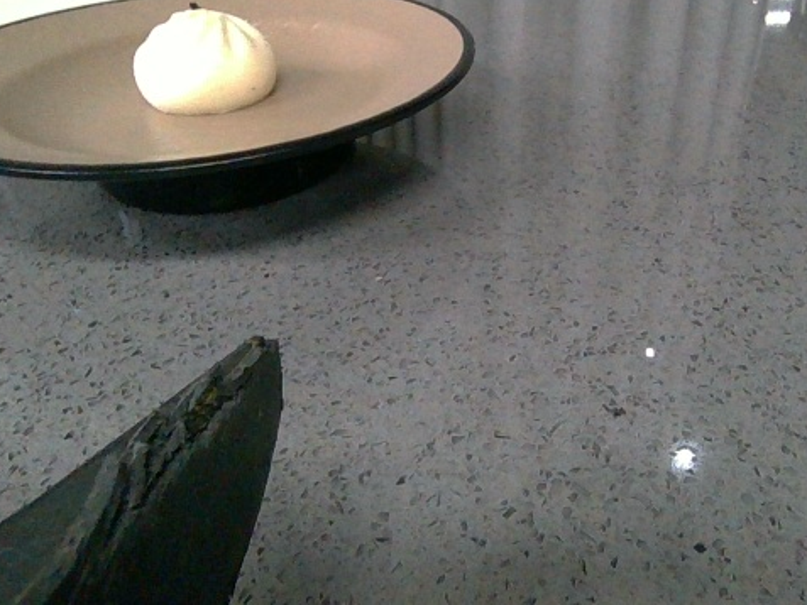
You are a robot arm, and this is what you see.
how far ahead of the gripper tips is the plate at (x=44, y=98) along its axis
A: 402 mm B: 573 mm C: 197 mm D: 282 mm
C
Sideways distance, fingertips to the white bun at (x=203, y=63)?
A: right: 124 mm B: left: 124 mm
B
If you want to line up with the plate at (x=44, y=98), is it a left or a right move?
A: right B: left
B
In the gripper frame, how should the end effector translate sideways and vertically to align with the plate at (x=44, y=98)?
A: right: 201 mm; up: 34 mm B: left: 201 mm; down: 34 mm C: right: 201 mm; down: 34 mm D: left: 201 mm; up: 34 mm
B
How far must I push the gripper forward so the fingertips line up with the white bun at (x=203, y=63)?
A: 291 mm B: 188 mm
B
